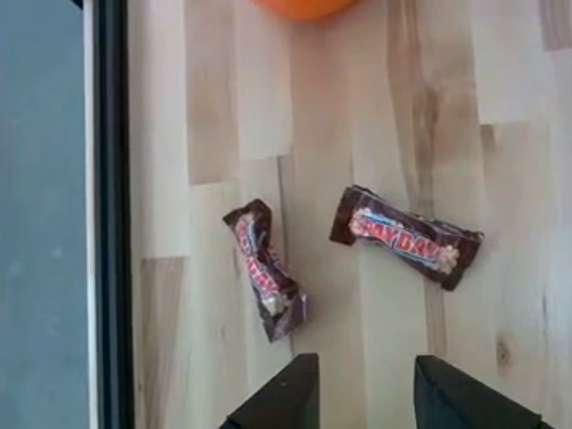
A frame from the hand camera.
Q1. With respect to the gripper, is the brown candy bar @ (x=436, y=246) located on the left or on the right?
A1. right

Q2. How far ahead along the tool axis is the brown candy bar @ (x=436, y=246) from the TCP?
A2. 226 mm

